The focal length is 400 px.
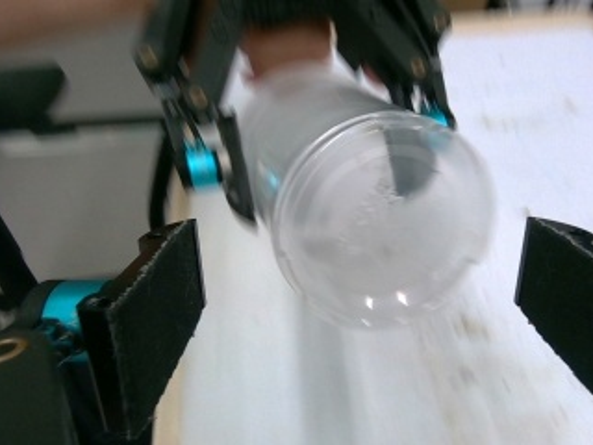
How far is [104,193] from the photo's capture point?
1.24 metres

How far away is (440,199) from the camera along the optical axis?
11.3 cm

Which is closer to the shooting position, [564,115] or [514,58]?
[564,115]

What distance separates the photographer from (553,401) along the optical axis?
0.700ft

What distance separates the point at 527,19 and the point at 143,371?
2.110 feet

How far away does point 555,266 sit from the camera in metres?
0.08

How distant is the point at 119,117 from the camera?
1449 millimetres

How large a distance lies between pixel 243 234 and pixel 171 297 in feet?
0.72

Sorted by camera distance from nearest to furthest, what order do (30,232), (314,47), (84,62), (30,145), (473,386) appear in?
(314,47), (473,386), (30,232), (30,145), (84,62)

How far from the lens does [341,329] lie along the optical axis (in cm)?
24.9

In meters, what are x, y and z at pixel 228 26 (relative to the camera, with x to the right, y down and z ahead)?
(-0.024, -0.071, 0.146)

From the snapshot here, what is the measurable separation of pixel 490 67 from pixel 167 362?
19.10 inches

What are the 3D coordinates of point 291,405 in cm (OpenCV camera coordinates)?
(-0.2, 10.0, 22.1)

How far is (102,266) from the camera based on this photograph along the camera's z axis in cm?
106.6

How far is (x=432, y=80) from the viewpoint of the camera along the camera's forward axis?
0.501 feet

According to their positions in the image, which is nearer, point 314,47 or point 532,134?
point 314,47

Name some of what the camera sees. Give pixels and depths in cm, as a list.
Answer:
- cup [382, 223]: 11.4 cm

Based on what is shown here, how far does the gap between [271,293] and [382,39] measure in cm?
17.2
